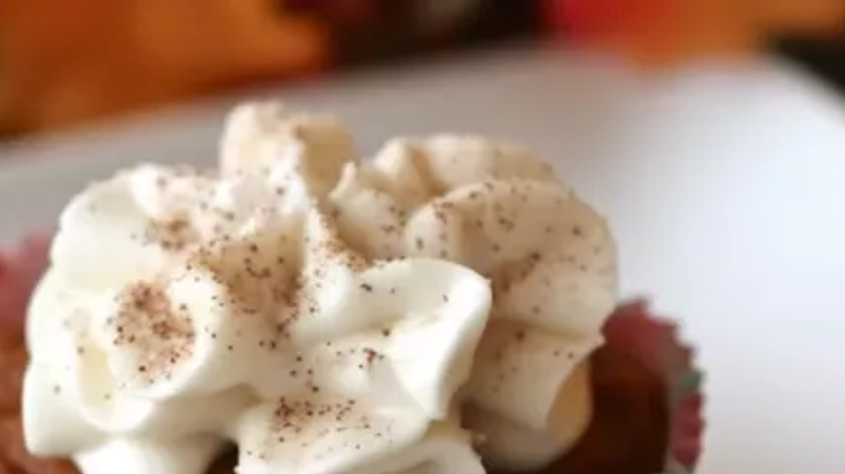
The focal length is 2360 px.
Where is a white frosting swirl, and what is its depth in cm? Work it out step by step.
Pixel: (321, 321)
Edge pixels: (30, 344), (612, 298)
Size in pixels = sqrt((612 - 30)^2 + (344 - 298)^2) = 584 px
Real size ≈ 4.9 cm
Depth = focal length * real size / size in pixels = 2360 * 4.9 / 584 = 19.8 cm
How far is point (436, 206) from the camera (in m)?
0.200
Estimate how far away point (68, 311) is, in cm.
20.1
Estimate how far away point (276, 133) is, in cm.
21.3
